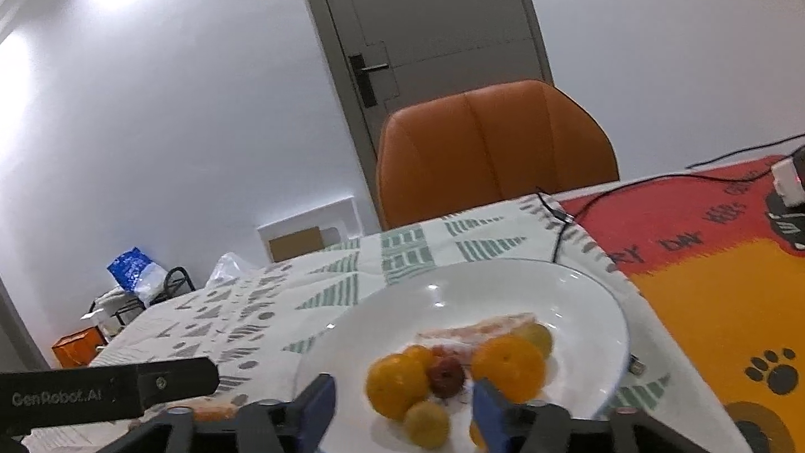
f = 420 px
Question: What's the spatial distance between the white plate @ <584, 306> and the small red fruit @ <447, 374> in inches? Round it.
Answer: Looks like 4 inches.

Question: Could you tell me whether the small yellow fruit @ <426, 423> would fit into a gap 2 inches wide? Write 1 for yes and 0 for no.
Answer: 1

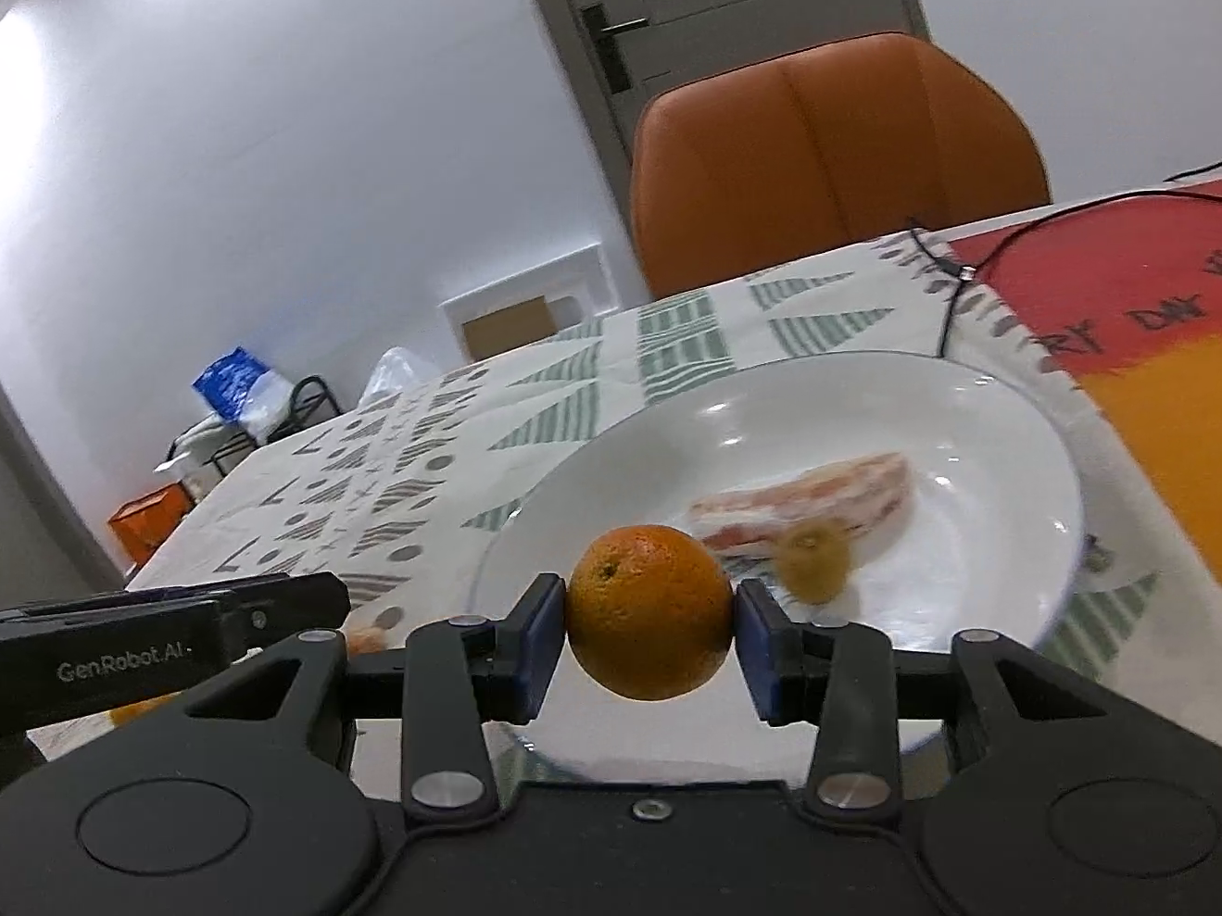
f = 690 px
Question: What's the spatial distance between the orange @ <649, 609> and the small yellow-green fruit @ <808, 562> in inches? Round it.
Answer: Looks like 4 inches.

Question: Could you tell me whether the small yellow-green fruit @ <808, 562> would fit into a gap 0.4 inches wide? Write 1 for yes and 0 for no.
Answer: 0

